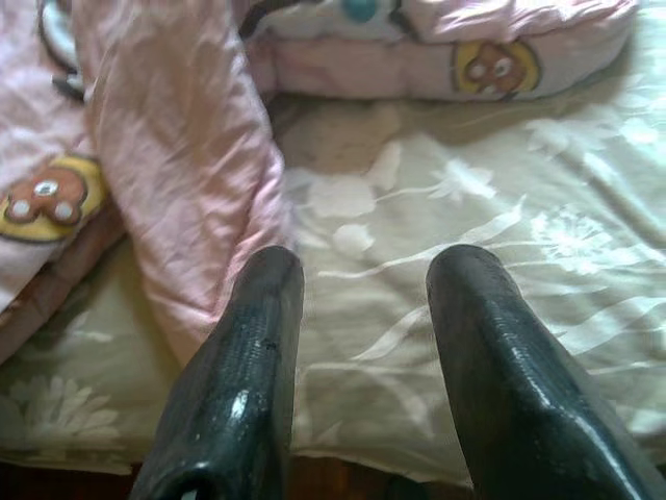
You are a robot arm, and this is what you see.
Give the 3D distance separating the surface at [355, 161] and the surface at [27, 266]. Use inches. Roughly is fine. Around 10 inches.
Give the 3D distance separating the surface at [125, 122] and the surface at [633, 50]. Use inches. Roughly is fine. Around 17 inches.
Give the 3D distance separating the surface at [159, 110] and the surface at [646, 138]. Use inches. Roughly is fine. Around 15 inches.
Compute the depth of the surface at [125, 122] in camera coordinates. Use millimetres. The surface at [125, 122] sits about 274 millimetres away.
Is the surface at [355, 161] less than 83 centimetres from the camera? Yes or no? yes
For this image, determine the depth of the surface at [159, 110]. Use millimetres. Its depth is about 272 millimetres.
